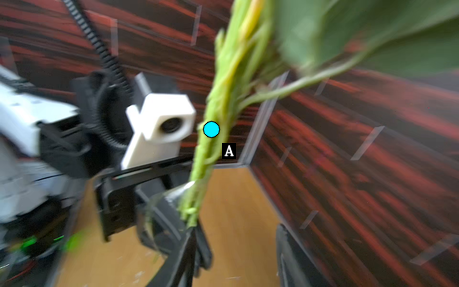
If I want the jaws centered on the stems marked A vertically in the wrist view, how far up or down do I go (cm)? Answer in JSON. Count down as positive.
{"down_cm": -5.7}
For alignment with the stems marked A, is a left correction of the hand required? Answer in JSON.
{"result": true}
